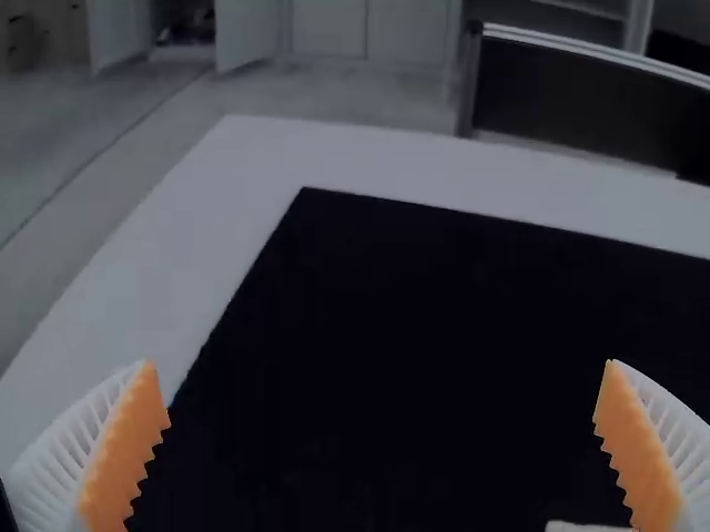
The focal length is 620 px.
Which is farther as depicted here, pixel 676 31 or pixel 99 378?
pixel 676 31

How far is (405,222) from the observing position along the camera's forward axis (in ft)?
2.404

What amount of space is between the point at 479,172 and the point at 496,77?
681 millimetres

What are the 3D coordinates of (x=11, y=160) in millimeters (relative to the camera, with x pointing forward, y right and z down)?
(2461, -1895, -590)

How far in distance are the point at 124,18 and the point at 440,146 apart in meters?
3.182

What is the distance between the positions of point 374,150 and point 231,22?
252.1 cm

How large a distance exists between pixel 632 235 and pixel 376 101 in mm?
2391

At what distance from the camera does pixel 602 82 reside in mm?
1371

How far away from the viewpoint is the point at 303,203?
0.755 m

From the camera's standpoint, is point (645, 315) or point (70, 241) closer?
point (645, 315)

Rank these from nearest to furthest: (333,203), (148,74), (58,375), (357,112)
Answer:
(58,375) → (333,203) → (357,112) → (148,74)

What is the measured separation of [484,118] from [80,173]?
5.844 ft

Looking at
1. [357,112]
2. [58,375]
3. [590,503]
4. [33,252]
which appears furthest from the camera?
[357,112]

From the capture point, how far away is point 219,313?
59.0 centimetres

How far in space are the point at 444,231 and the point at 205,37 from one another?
11.487 ft

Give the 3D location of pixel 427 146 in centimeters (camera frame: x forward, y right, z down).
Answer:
(92.9, 6.2, -20.1)

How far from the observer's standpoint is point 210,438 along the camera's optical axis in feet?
1.514

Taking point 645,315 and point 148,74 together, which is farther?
point 148,74

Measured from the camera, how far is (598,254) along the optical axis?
709 mm

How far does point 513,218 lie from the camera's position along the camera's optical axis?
77.3 cm

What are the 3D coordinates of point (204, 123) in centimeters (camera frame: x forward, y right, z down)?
(270.8, -86.6, -72.8)

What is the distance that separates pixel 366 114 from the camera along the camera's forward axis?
2.841m

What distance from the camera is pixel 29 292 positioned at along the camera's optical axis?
5.532 feet
